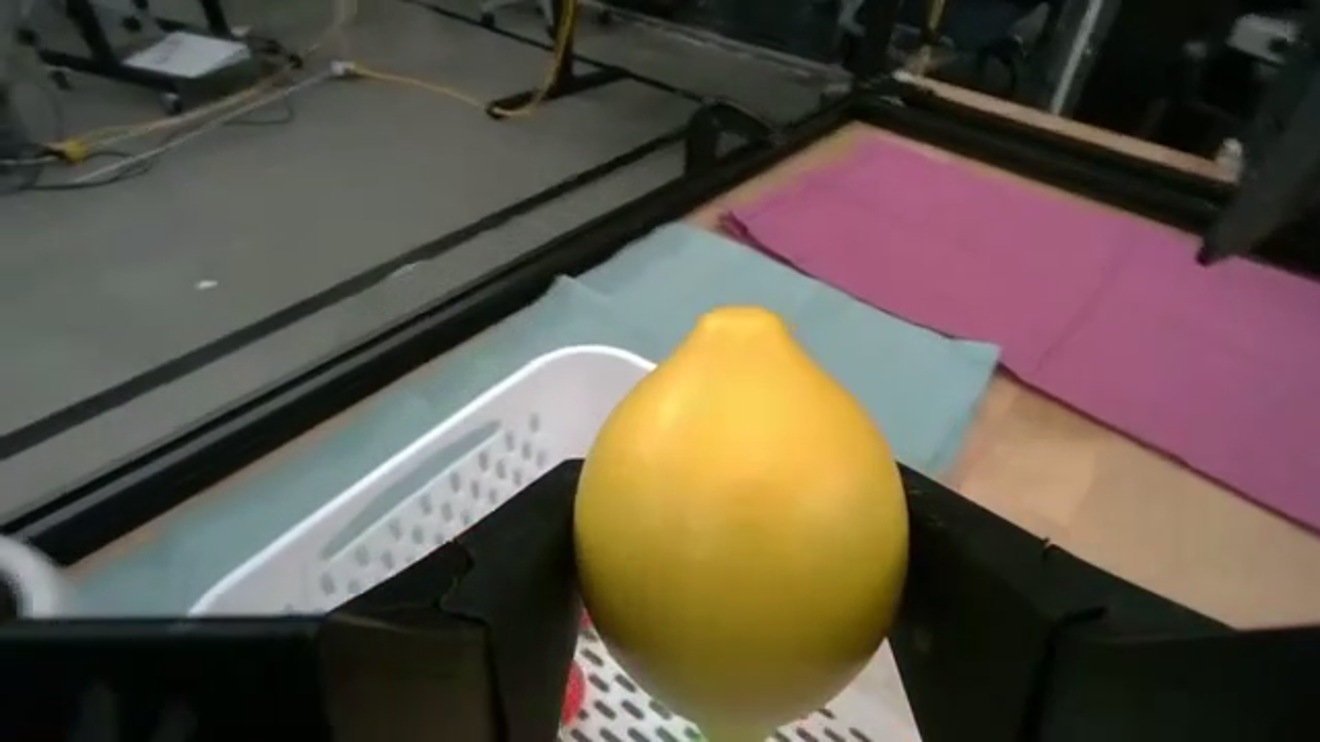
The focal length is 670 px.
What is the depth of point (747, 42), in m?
3.43
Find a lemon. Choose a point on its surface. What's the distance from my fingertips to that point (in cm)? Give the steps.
Where the fingertips would meet: pixel (728, 494), depth ≈ 11.0 cm
Lemon: pixel (737, 512), depth ≈ 6.5 cm
Forward = object depth - fingertip depth = 6.5 - 11.0 = -4.5 cm
Right of the fingertips ≈ -0.3 cm
Down from the fingertips ≈ -0.6 cm
Straight-line distance = √(forward² + right² + down²) = √((-4.5)² + (-0.3)² + (-0.6)²) = 4.5 cm
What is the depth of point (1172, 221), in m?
0.51
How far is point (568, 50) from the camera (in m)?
2.87
